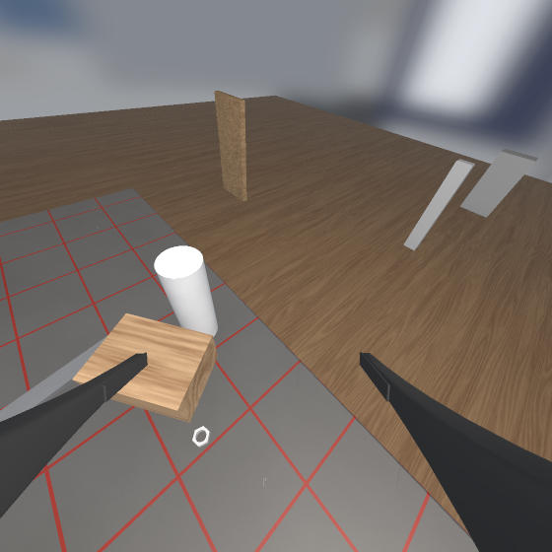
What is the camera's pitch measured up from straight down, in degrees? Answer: 43
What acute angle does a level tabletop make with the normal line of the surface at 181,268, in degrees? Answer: 90
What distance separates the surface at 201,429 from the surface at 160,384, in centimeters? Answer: 4.3
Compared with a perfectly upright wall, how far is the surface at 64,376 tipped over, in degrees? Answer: 89
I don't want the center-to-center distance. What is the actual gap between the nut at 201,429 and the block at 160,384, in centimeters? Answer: 0.7
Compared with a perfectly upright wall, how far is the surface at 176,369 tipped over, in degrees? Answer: 90
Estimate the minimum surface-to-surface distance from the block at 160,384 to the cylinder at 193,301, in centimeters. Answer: 0.5
